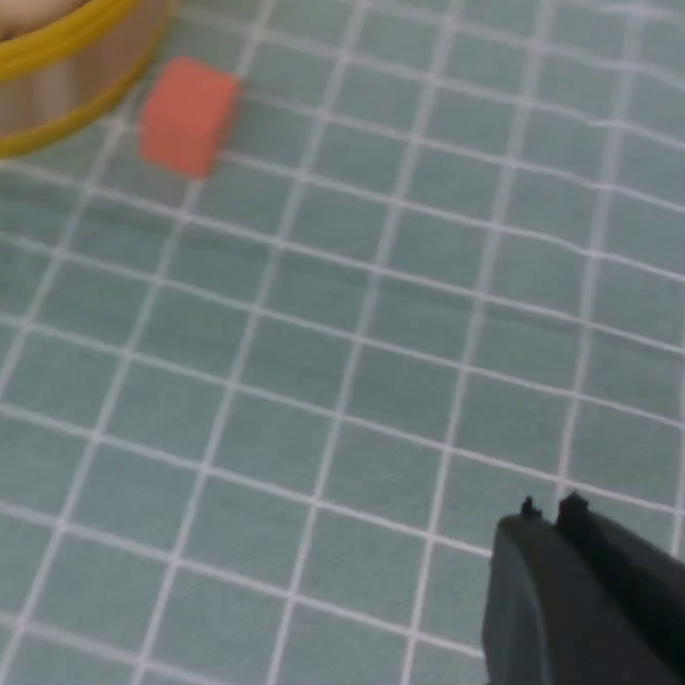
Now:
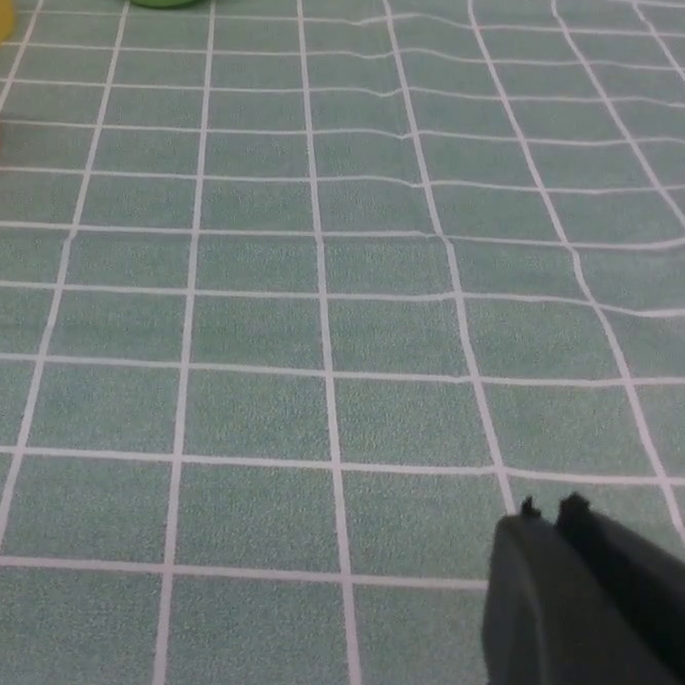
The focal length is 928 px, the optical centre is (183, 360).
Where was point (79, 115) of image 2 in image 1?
[311, 93]
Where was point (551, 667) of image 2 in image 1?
on the gripper
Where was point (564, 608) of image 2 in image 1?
on the gripper
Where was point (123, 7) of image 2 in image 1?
out of view
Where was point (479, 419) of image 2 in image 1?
hidden
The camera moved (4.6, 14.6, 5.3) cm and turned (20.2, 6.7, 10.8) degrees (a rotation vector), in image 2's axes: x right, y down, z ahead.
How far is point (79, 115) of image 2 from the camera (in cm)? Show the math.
In image 1: (311, 93)
Lens distortion: small
With the camera's turn undone = (311, 93) rotated by (-20.2, -6.7, -10.8) degrees = (179, 418)
Parallax in y = 418 - 115 = 303 px
Pixels from centre = 418 - 360 = 58 px
Depth = (focal length * move down - pixels from centre * move ahead) / parallax = (928 * 14.6 - 58 * 5.3) / 303 = (13548.8 - 307.4) / 303 = 13241.4 / 303 = 43.7 cm
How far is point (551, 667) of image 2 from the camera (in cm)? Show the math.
In image 1: it moves with the camera, so can't triangulate
Estimated depth: about 8.1 cm
